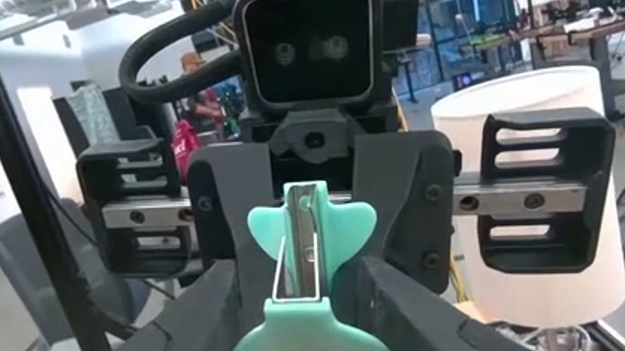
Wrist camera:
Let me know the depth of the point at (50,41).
The point at (50,41) lies at roughly 540.5 cm from the camera.
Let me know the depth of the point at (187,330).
The point at (187,330) lies at roughly 6.7 cm from the camera.
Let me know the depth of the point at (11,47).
The point at (11,47) lies at roughly 519.9 cm from the camera.
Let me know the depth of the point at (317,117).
The point at (317,117) lies at roughly 17.5 cm from the camera.
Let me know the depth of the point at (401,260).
The point at (401,260) lies at roughly 16.3 cm from the camera.
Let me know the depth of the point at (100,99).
The point at (100,99) lies at roughly 553.0 cm from the camera.
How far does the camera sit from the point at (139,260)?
In this image, the depth of the point at (139,260) is roughly 19.3 cm.
